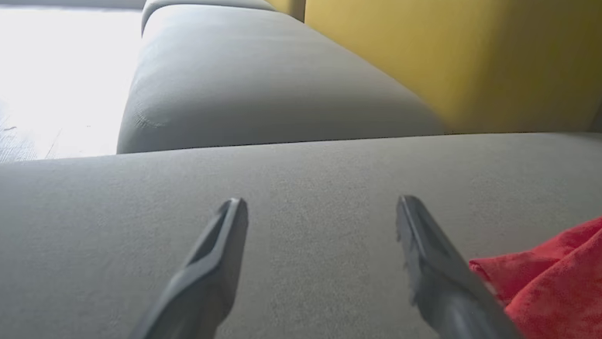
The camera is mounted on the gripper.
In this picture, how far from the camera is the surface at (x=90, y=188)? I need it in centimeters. 33.6
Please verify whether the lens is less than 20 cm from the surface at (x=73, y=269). No.
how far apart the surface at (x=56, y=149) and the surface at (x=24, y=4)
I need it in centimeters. 279.2
